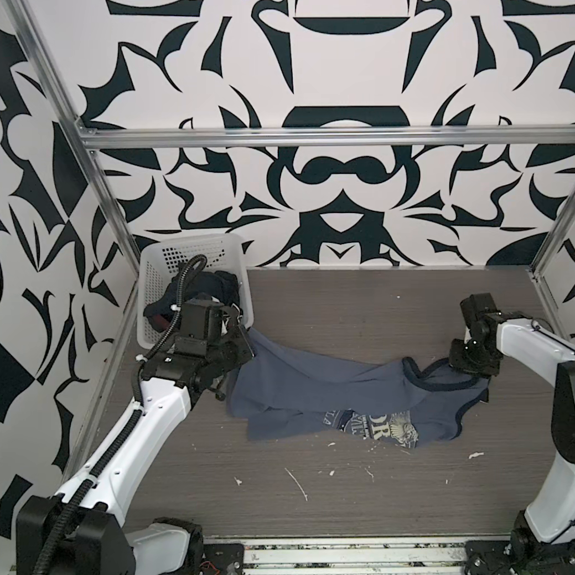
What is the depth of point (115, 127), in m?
0.960
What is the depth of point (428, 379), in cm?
97.0
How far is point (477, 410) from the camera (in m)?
0.947
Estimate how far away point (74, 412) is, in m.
0.950
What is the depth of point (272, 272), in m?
1.268
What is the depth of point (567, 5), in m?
0.778
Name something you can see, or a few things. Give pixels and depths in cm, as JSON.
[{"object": "blue-grey tank top", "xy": [276, 389], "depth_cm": 90.0}, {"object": "aluminium frame back crossbar", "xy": [87, 139], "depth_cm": 94.5}]
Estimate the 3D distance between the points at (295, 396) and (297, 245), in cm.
49.4
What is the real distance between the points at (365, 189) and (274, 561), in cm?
86.0
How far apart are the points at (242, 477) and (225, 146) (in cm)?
74.5
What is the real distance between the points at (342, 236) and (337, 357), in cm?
35.9
